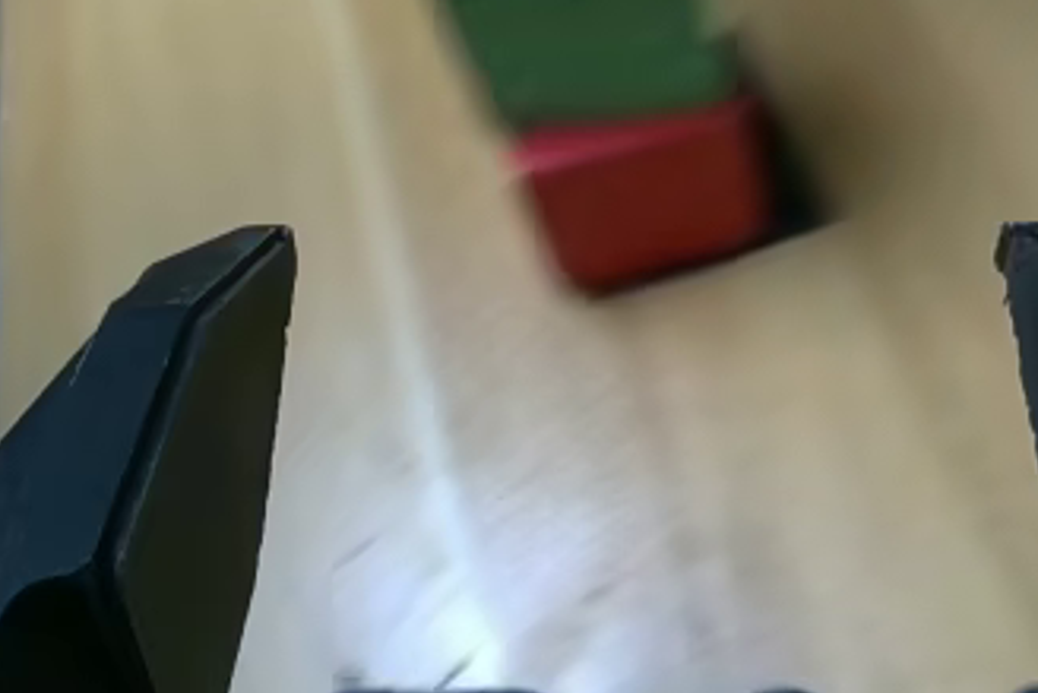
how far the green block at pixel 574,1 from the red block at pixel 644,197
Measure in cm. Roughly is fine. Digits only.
4
